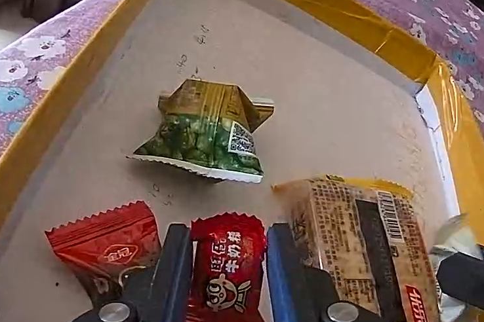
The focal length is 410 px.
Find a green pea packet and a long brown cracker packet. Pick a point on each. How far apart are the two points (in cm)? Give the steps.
Green pea packet: pixel (210, 137), depth ≈ 15.3 cm
Long brown cracker packet: pixel (364, 246), depth ≈ 16.3 cm
Gap across the image ≈ 8.1 cm
Depth gap = 16.3 − 15.3 = 1.0 cm
Straight-line distance = √(gap across the image² + depth gap²) = √(8.1² + 1.0²) = 8.2 cm
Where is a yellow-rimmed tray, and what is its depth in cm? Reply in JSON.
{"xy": [386, 35], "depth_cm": 29.7}
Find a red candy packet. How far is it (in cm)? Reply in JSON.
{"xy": [225, 278], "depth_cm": 11.0}
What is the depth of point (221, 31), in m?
0.254
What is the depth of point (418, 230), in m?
0.184
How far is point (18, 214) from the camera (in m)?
0.124
